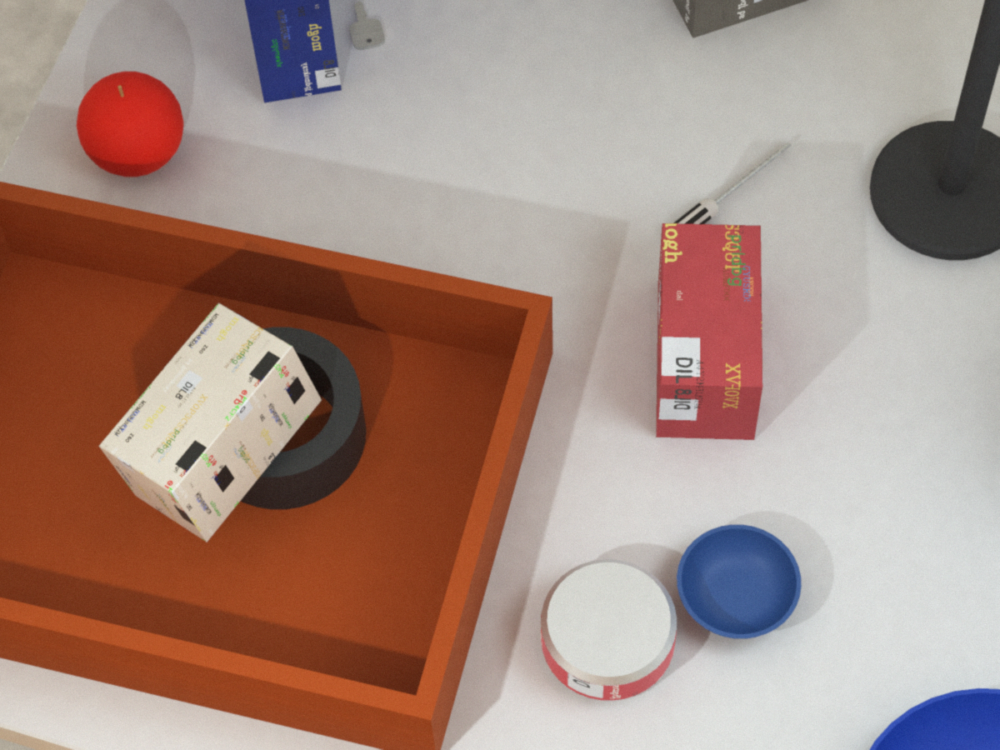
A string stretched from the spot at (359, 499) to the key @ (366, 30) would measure 0.38 meters.
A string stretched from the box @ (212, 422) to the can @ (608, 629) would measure 0.28 meters.
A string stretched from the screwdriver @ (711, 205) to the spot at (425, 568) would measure 0.33 meters.
